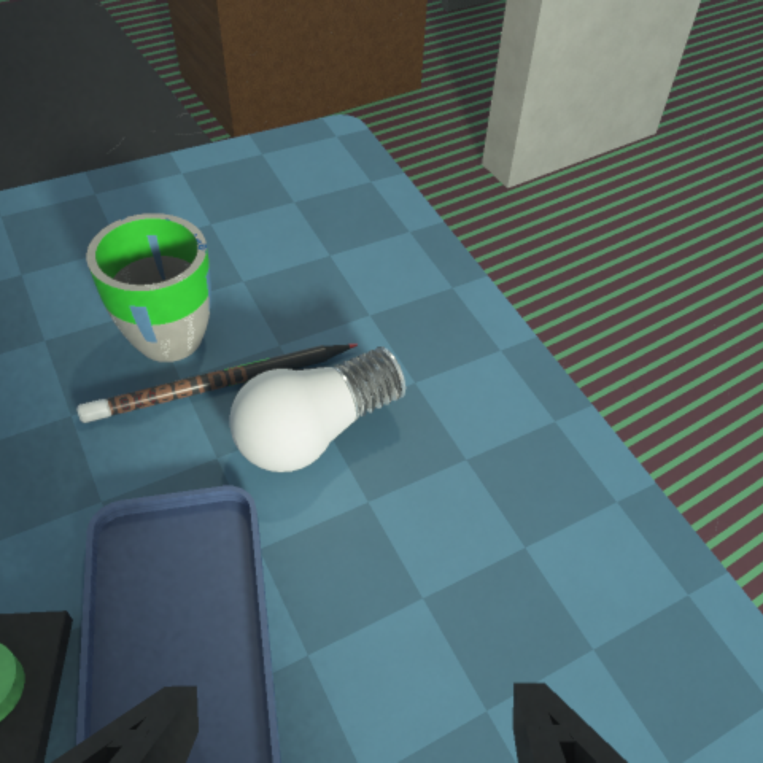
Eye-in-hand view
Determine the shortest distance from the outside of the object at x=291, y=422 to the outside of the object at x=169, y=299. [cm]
4 cm
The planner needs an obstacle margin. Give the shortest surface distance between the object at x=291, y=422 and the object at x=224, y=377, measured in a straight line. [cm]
2 cm
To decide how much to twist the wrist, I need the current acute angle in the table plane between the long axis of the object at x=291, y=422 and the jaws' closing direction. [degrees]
33 deg
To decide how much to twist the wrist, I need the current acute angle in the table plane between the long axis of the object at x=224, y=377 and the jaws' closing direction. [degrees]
22 deg
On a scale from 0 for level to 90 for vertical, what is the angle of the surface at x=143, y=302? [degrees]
89 deg
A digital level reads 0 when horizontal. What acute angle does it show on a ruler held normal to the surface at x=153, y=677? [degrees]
90 deg
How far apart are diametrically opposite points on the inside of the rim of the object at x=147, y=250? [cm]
4 cm
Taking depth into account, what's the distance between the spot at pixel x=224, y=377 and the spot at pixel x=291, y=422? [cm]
7 cm
